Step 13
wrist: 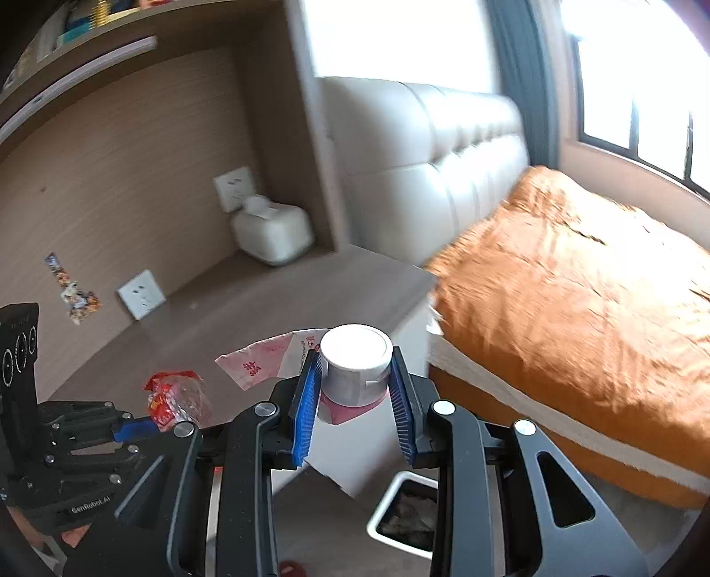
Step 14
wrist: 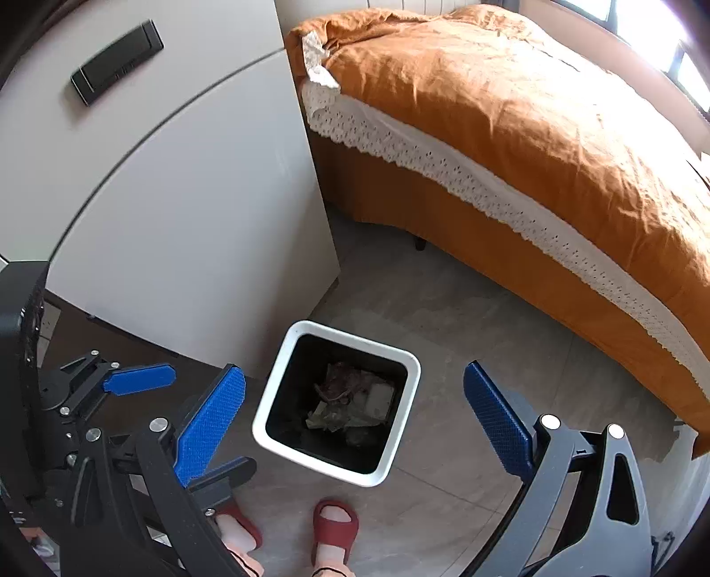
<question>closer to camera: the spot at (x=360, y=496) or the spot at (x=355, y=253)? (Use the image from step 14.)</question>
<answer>The spot at (x=360, y=496)</answer>
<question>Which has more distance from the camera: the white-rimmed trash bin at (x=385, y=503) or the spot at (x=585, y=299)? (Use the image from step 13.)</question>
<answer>The spot at (x=585, y=299)</answer>
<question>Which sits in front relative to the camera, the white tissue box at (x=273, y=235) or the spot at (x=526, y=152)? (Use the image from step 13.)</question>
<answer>The white tissue box at (x=273, y=235)</answer>
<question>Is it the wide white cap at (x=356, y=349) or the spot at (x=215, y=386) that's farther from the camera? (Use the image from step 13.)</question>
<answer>The spot at (x=215, y=386)</answer>
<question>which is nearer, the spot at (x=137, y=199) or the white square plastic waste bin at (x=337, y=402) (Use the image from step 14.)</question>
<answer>The spot at (x=137, y=199)</answer>
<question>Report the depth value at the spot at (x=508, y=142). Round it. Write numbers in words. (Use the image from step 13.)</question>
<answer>Forty-eight inches</answer>
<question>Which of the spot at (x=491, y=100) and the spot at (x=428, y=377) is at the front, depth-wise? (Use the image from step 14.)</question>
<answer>The spot at (x=491, y=100)</answer>
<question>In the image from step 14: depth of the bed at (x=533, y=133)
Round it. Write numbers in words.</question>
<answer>Eleven inches</answer>
